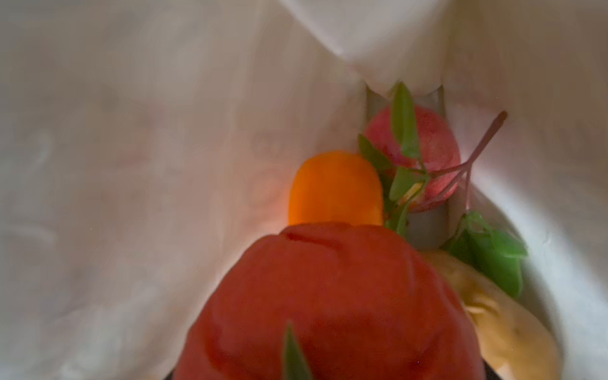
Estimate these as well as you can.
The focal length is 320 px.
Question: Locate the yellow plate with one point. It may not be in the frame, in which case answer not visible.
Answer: not visible

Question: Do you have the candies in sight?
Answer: No

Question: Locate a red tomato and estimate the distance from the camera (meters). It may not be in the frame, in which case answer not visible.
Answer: 329,346, 0.07 m

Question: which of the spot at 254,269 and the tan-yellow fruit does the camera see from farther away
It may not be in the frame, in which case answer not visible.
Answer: The tan-yellow fruit is the farther one.

